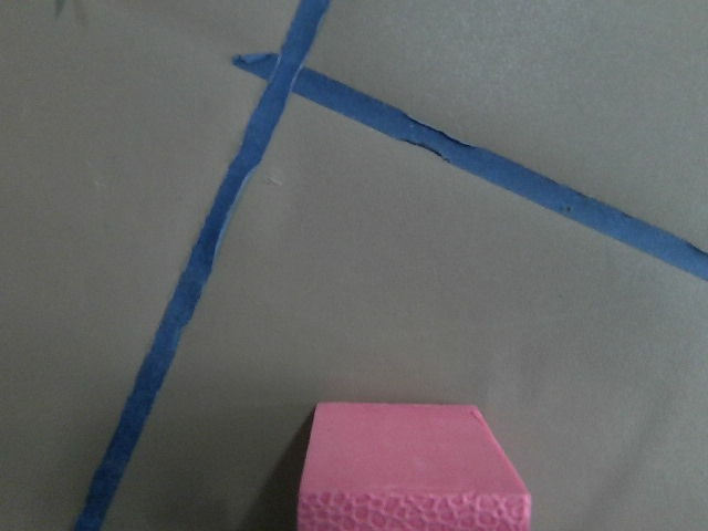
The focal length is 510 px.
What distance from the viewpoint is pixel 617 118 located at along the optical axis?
19.4 cm

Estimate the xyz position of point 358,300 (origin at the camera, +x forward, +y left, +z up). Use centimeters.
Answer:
(19.9, -0.2, -1.4)

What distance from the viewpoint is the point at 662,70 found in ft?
0.632

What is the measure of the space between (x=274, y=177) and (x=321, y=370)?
77 millimetres

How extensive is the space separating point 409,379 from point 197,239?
99mm

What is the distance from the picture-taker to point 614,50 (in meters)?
0.192

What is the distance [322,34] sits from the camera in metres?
0.192

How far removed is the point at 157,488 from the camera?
0.672ft

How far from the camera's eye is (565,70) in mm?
193

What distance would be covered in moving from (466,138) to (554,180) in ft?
0.124

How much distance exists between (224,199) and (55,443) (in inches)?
4.68

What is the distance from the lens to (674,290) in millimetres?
199

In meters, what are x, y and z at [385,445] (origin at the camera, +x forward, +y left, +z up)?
(0.165, -0.010, -0.059)

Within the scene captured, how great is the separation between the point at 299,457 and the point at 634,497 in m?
0.137

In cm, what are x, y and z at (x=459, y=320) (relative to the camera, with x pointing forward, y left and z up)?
(20.0, -4.1, -2.2)

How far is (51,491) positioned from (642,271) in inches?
9.86

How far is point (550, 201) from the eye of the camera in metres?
0.196

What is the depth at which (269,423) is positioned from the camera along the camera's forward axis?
0.203 meters
